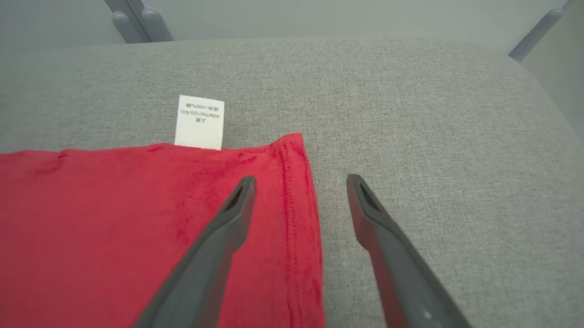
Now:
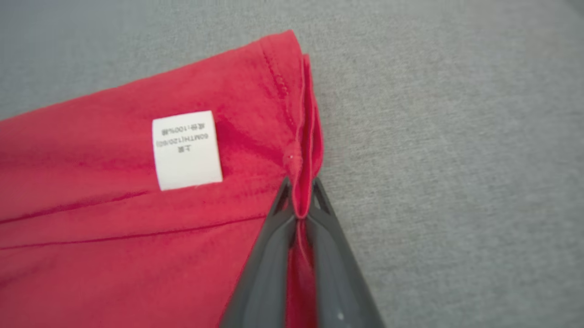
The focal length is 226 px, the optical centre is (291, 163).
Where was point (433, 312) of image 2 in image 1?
out of view
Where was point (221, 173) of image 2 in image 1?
moved
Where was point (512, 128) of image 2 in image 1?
out of view
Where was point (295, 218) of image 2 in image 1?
moved
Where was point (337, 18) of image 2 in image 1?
[395, 198]
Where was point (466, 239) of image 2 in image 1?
out of view
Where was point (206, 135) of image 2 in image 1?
moved
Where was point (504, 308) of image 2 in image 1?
out of view
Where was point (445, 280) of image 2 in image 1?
out of view
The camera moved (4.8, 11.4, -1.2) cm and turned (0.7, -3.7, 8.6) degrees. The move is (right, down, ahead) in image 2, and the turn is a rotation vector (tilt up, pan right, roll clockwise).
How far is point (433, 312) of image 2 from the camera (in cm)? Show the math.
Same point in image 1: out of view, so can't triangulate
Estimated depth: about 8.0 cm
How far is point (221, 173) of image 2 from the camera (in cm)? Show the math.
Same point in image 1: it moved, so can't triangulate
Estimated depth: about 10.3 cm
